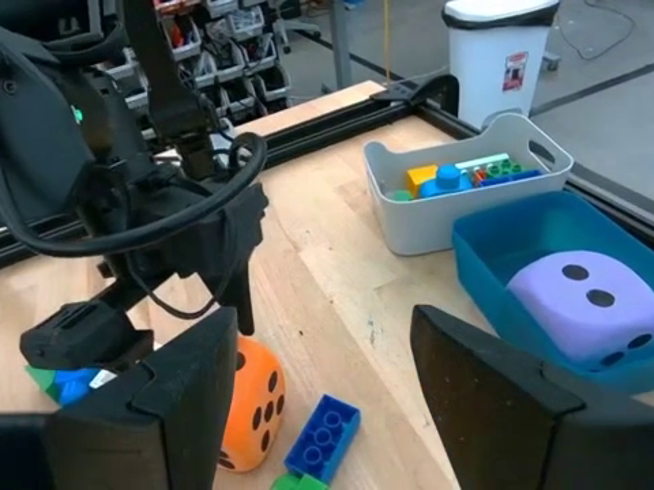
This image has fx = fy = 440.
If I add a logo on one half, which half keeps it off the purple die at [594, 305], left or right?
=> left
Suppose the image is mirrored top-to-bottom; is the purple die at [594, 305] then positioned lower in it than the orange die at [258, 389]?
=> yes
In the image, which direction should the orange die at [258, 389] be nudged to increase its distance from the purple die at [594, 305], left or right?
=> left
